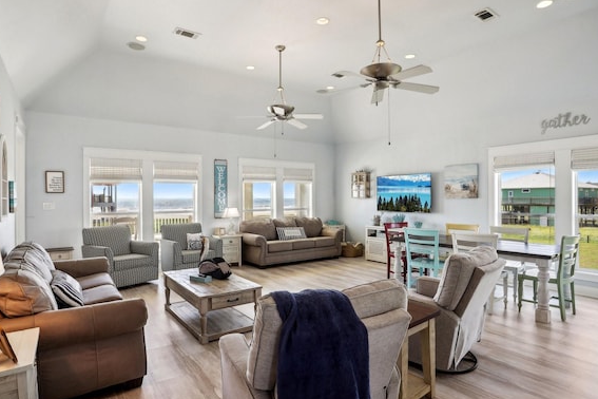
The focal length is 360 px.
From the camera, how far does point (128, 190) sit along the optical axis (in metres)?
6.50

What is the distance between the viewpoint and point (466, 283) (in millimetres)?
2668

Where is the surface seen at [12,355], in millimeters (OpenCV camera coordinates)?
(-1398, 758, 1714)

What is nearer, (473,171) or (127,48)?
(127,48)

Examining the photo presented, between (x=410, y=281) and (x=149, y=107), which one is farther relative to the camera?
(x=149, y=107)

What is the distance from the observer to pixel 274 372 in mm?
1544

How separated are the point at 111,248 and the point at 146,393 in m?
3.45

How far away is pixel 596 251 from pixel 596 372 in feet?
10.1

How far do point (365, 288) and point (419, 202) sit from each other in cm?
601

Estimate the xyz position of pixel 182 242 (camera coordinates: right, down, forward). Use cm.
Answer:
(-206, 76, 632)

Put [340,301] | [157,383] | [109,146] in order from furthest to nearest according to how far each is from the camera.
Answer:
[109,146]
[157,383]
[340,301]

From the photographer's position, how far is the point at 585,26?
14.5 ft

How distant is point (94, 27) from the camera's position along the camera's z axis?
4086mm

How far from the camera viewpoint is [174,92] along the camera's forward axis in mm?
6180

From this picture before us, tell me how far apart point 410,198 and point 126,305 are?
242 inches

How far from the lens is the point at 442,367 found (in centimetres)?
285

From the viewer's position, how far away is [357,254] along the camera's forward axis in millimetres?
8207

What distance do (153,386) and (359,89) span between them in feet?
20.2

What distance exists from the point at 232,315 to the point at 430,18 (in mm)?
4154

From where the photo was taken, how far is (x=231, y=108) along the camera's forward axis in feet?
23.0

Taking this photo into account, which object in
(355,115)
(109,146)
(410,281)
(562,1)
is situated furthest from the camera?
(355,115)

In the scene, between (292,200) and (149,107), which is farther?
(292,200)

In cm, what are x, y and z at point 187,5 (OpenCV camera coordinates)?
(-120, -206, 380)
